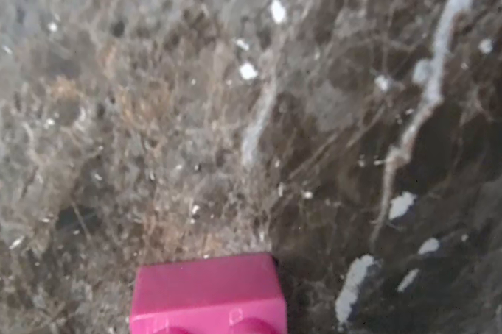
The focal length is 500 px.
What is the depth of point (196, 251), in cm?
11.6
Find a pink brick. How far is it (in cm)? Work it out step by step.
Pixel: (207, 309)
Endpoints: (130, 320), (286, 319)
Span in pixels = √((286 - 130)² + (320 - 319)²) = 156 px
True span ≈ 3.2 cm
Depth = focal length · true span / span in pixels = 500 · 3.2 / 156 = 10.3 cm
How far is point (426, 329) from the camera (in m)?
0.127
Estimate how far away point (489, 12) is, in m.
0.099
